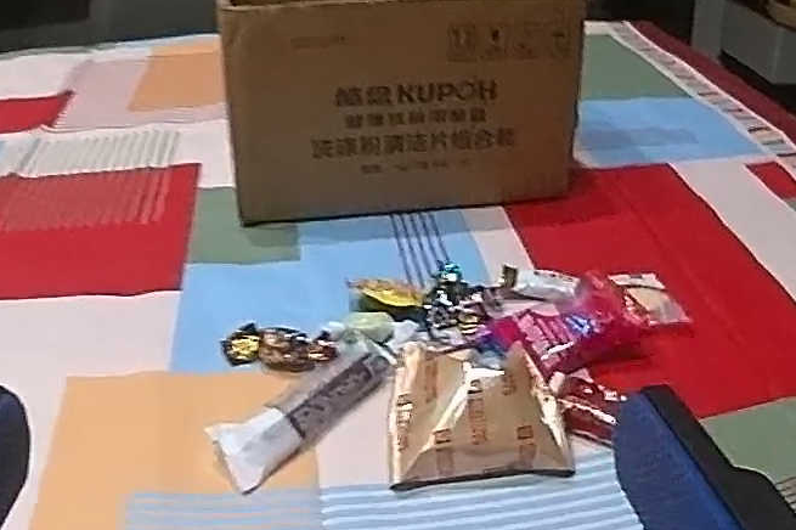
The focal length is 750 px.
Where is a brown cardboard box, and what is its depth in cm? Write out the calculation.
Location: (387, 83)
Endpoints: (226, 92), (579, 76)
Span in the image = sqrt((579 - 226)^2 + (92 - 76)^2) = 353 px
Physical span: about 22.8 cm
Distance from the camera = focal length * physical span / span in the image = 750 * 22.8 / 353 = 48.4 cm
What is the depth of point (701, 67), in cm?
76.2
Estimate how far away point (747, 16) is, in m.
2.299
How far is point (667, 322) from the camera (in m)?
0.377
